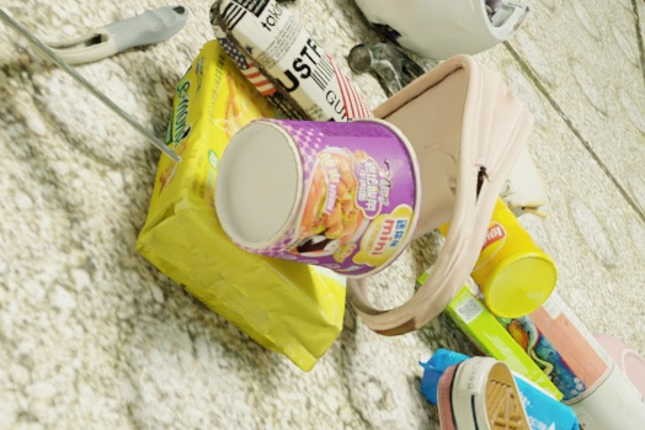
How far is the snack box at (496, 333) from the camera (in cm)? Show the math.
Opposite edges: (466, 283), (560, 399)
True size ~ 14.0 cm
Apparent size = sqrt((560 - 466)**2 + (399 - 283)**2) = 149 px
Focal length ~ 1130 px
Distance = focal length * true size / apparent size = 1130 * 14.0 / 149 = 106.2 cm
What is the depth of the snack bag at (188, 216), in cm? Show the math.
Opposite edges: (206, 43), (309, 370)
True size ~ 25.4 cm
Apparent size = sqrt((309 - 206)**2 + (370 - 43)**2) = 343 px
Distance = focal length * true size / apparent size = 1130 * 25.4 / 343 = 83.7 cm
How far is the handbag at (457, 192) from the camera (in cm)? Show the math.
Opposite edges: (479, 60), (365, 325)
True size ~ 24.0 cm
Apparent size = sqrt((479 - 365)**2 + (325 - 60)**2) = 288 px
Distance = focal length * true size / apparent size = 1130 * 24.0 / 288 = 94.2 cm
